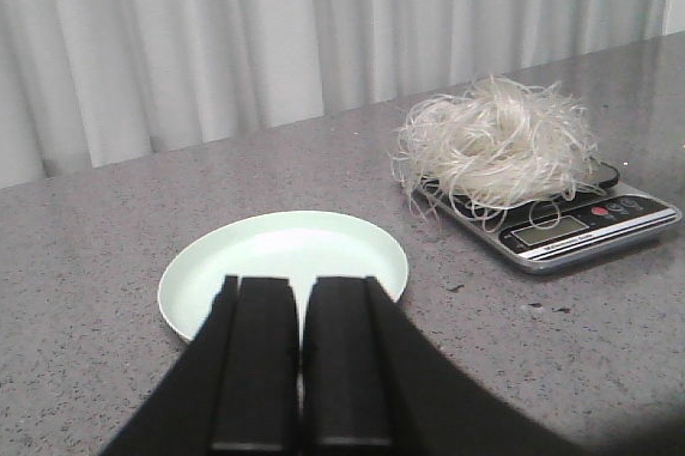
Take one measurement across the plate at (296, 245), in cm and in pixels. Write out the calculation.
True size ≈ 18.4 cm
Edges: (159, 286), (404, 252)
Size in the image = √((404 - 159)² + (286 - 252)²) = 247 px
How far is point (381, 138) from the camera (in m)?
0.727
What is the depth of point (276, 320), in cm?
9.8
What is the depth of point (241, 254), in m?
0.493
